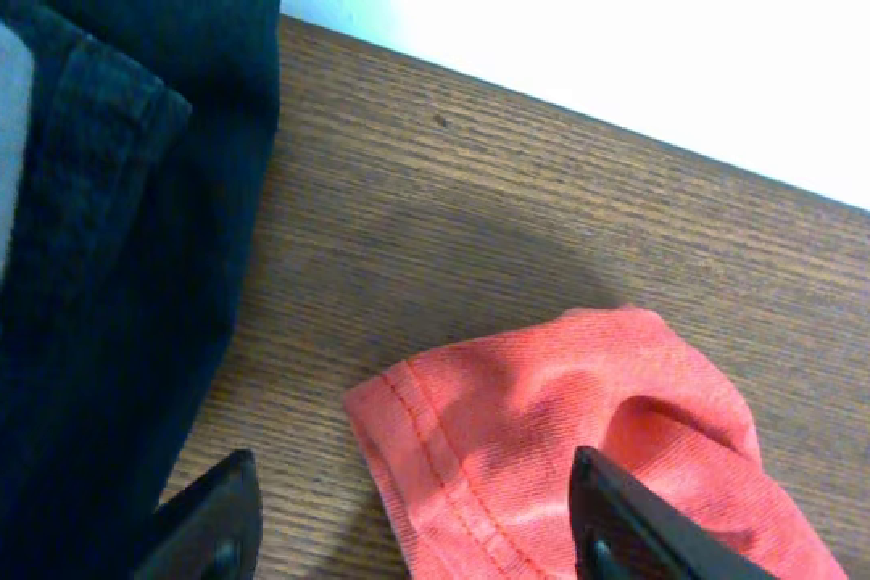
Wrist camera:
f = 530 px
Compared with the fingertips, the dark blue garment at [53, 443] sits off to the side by 0.062 m left.
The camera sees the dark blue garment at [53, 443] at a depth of 0.090 m.
